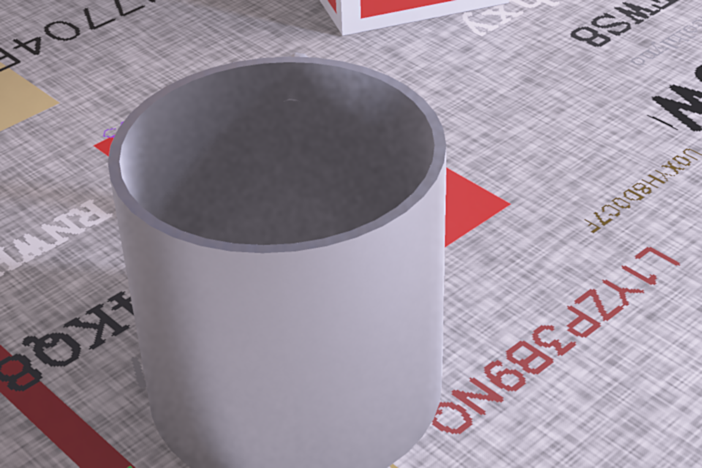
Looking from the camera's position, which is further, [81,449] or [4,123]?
[4,123]

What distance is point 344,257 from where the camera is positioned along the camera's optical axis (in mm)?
323

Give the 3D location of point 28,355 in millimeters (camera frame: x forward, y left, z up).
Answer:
(417, 99, -37)

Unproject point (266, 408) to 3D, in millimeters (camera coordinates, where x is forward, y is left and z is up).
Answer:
(351, 22, -45)

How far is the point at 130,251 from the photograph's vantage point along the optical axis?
345mm

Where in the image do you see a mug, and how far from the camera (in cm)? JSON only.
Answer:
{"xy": [288, 313], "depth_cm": 33.0}

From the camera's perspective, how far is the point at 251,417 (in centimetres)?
35.3

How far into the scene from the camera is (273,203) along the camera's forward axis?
16.30 inches

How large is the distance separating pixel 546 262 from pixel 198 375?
142 mm

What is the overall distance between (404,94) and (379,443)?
9.5 cm

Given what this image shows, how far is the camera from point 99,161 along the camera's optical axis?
0.496 meters

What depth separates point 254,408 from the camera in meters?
0.351

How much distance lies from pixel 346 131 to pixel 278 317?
0.082m

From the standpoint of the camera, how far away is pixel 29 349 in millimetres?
419

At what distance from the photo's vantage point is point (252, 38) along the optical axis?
0.561m

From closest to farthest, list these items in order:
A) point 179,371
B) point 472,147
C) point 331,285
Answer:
1. point 331,285
2. point 179,371
3. point 472,147

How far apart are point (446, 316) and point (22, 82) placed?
0.705 ft
